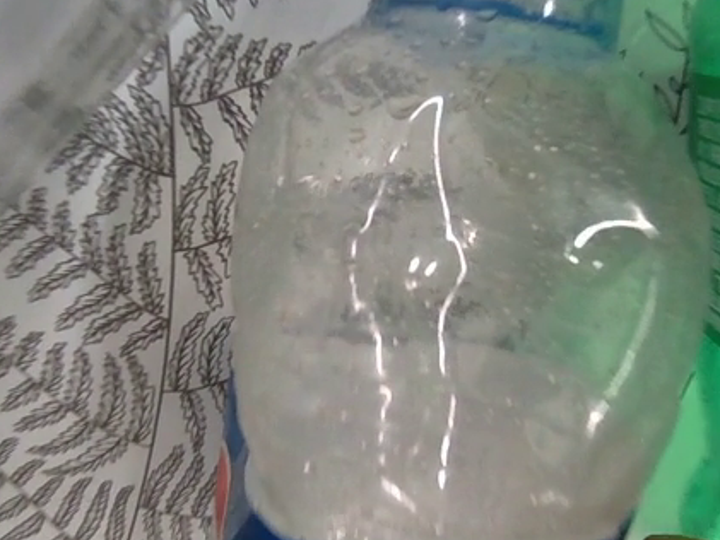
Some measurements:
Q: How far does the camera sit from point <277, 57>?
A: 9.7 centimetres.
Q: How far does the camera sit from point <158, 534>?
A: 12.3 centimetres.
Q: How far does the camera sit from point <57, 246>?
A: 10.4 centimetres.
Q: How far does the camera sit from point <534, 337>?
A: 6.7 centimetres.
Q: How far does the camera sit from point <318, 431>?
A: 6.5 centimetres.
